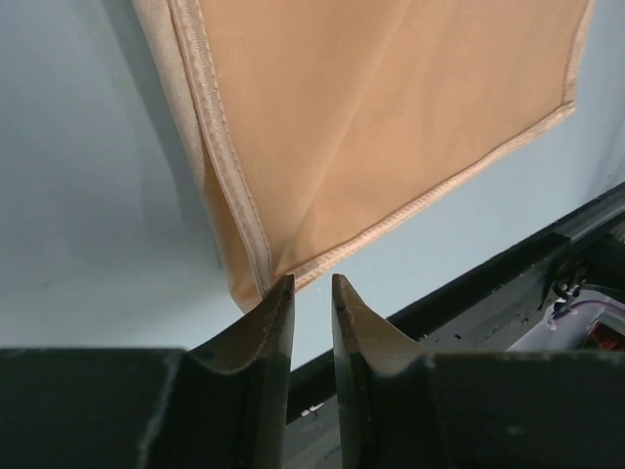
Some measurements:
(1) How far back from the lens is the napkin at pixel (390, 107)?
Solution: approx. 0.153 metres
(2) Which is the far one, the point at (287, 111) or the dark rail at pixel (488, 284)?
Solution: the dark rail at pixel (488, 284)
(3) Depth estimate for the point at (500, 286), please.
Solution: approx. 0.326 metres
